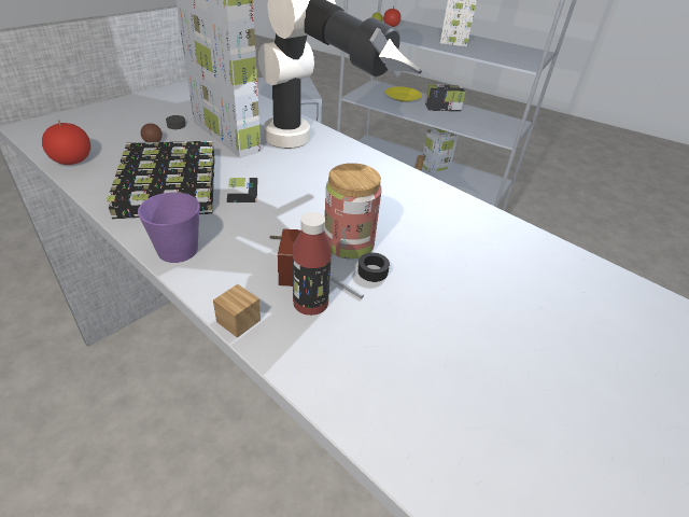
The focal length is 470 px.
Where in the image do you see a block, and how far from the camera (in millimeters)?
(237,310), 598 millimeters

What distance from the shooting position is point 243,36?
84.7 cm

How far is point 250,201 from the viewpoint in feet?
2.820

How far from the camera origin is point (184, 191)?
80.6 cm

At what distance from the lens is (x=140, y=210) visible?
2.252ft

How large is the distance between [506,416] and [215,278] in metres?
0.437

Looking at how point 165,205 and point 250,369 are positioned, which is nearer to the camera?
point 250,369

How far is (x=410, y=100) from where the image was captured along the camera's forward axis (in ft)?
6.071

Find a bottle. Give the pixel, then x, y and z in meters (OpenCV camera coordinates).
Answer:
(311, 266), at (-0.042, 0.010, 0.599)

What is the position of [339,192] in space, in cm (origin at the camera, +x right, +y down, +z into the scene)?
(-0.7, -9.5, 68.0)

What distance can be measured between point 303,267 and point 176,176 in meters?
0.379

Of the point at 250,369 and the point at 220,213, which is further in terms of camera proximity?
the point at 220,213

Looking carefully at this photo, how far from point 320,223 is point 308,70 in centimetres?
51.2

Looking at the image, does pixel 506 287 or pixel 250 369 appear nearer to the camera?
pixel 250 369

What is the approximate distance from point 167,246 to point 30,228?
1578 mm

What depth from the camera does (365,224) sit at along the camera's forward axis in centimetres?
71.0

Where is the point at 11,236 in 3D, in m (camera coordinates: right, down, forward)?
(-1.313, -0.087, 1.861)

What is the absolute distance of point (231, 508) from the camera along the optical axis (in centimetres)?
114.2

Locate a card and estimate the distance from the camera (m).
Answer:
(242, 190), 0.888 m

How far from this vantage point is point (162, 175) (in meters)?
0.841
